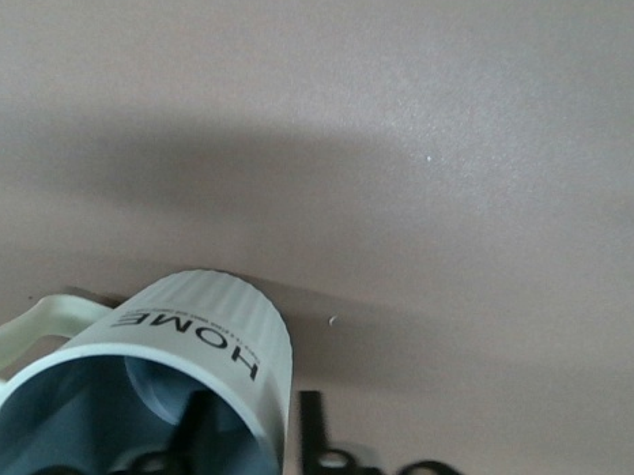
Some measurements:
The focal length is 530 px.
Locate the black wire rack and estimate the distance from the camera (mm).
There isn't a black wire rack in this view.

Please tell me the depth of the cup at (195, 334) as seen from the camera. Reply in plain English.
Roughly 143 millimeters.

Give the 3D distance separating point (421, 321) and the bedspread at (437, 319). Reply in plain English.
No bedspread in view, so I can't say.

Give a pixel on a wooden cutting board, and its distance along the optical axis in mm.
The camera can't see the wooden cutting board from here.

